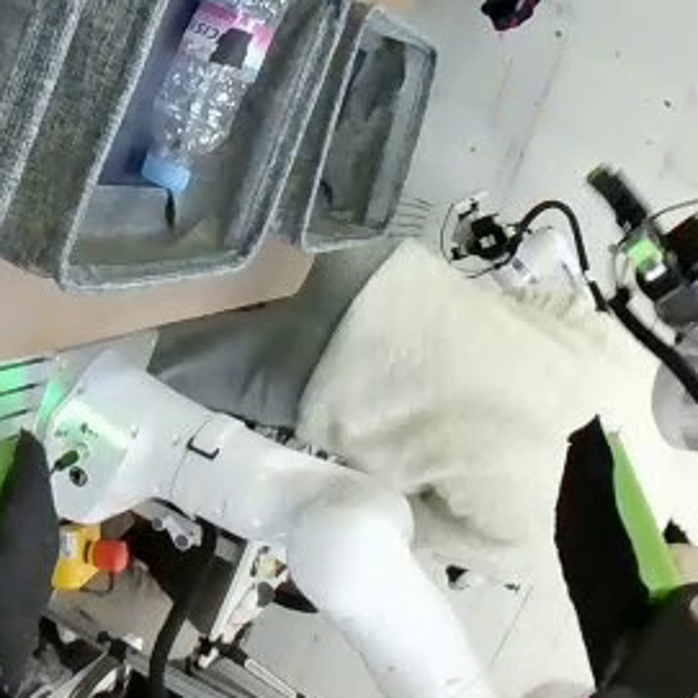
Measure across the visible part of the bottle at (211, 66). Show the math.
Actual size ≈ 5.1 cm
Edge pixels: (178, 50), (248, 85)
Size in the image = sqrt((248 - 178)^2 + (85 - 50)^2) = 78 px
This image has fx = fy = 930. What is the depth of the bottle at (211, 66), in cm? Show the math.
Distance from the camera = focal length * actual size / size in the image = 930 * 5.1 / 78 = 60.8 cm
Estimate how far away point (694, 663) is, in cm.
8.7
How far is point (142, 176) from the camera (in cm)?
61.8
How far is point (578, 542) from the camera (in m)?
0.128
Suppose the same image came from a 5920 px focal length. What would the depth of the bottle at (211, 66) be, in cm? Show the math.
Distance from the camera = focal length * actual size / size in the image = 5920 * 5.1 / 78 = 387.1 cm
